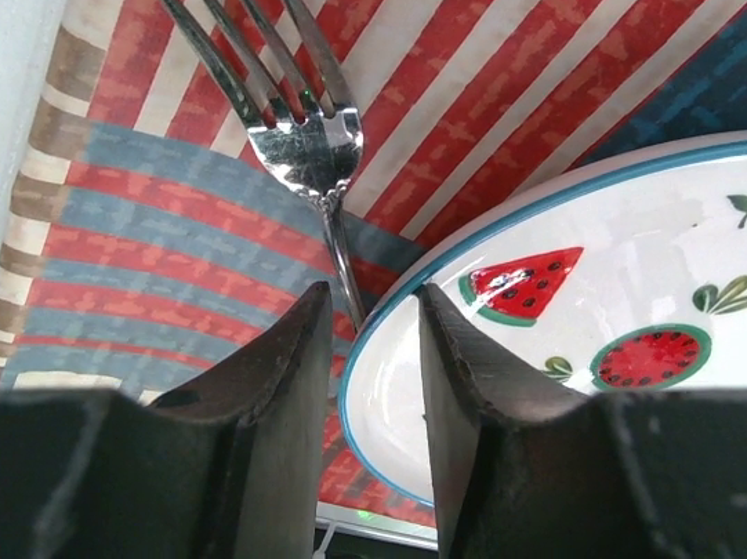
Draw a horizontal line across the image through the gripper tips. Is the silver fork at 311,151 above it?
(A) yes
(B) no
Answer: (A)
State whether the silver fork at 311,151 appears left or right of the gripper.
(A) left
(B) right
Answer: (A)
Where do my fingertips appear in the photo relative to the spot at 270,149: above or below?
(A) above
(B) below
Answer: (B)
